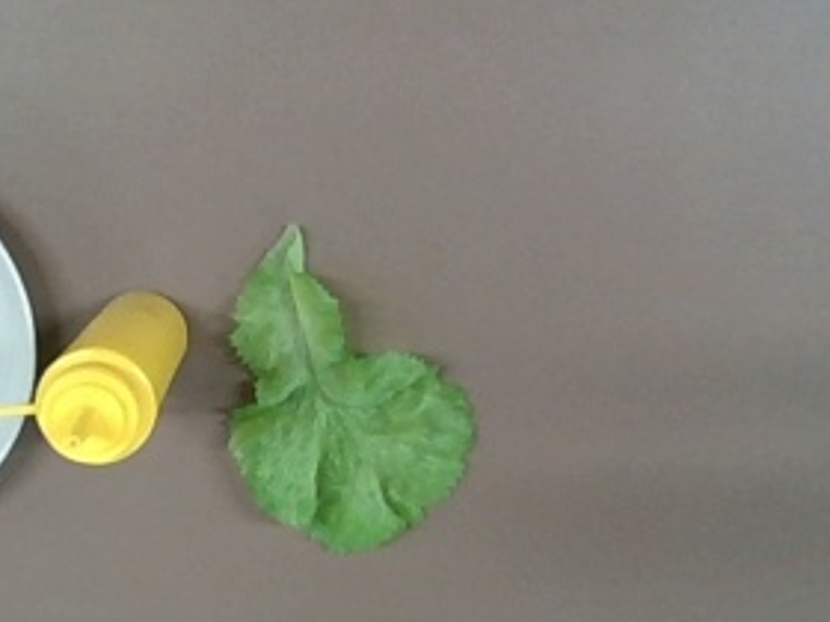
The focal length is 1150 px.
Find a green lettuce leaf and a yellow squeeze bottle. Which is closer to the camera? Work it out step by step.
Green lettuce leaf: pixel (348, 442), depth: about 59.1 cm
Yellow squeeze bottle: pixel (99, 395), depth: about 44.2 cm
Depths: 44.2 < 59.1
Answer: yellow squeeze bottle
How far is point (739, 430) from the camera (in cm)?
61.1
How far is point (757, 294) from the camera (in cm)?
60.1
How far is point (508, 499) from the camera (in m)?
0.61
